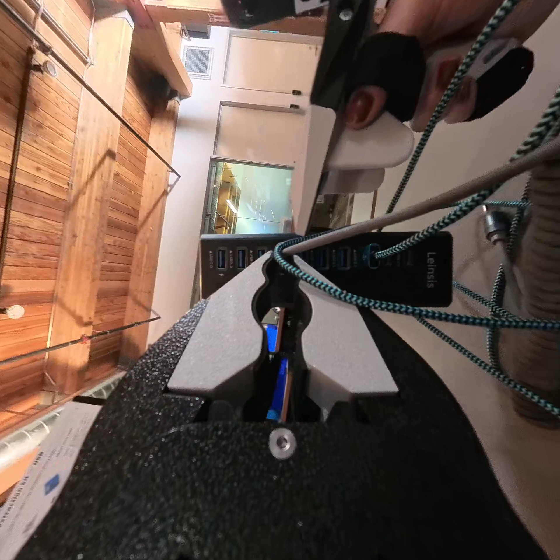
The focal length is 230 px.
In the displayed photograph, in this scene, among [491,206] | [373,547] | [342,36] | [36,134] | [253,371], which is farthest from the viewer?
[36,134]

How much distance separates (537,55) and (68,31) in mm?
4065

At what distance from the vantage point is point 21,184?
2.198 metres

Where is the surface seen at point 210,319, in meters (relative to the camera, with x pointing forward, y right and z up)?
(0.086, -0.025, -0.014)

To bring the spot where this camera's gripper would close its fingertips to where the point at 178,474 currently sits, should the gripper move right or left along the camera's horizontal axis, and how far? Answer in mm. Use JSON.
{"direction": "left", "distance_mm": 20}

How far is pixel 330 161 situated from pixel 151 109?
199.95 inches

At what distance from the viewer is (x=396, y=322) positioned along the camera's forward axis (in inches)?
11.81

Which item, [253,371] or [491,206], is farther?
[491,206]

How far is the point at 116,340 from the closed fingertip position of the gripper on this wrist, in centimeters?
455.0

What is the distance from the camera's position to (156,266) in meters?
3.937

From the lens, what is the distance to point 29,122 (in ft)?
7.201

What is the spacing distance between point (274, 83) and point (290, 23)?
1373mm

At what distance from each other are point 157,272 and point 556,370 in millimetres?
4423

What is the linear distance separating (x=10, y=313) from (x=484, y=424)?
124.00 inches

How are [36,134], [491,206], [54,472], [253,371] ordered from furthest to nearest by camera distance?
[36,134] → [54,472] → [491,206] → [253,371]

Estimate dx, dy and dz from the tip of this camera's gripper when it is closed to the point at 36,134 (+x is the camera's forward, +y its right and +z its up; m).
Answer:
(2.113, -2.350, 1.384)

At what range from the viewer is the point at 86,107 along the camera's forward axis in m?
2.647

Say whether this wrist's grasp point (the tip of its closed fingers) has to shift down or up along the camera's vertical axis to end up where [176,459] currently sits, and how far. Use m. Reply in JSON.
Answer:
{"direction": "down", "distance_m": 0.051}

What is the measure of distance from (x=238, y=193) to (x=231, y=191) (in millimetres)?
118

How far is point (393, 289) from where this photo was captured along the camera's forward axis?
154mm

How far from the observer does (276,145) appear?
13.039ft

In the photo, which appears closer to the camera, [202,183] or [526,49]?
[526,49]

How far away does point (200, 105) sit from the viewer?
3.961 m

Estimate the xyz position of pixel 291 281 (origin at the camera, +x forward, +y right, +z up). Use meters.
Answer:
(0.148, 0.007, -0.001)

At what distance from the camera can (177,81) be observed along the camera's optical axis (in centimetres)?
368.1

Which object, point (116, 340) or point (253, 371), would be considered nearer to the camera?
point (253, 371)

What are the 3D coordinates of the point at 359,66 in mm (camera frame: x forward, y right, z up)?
(114, 39, 103)
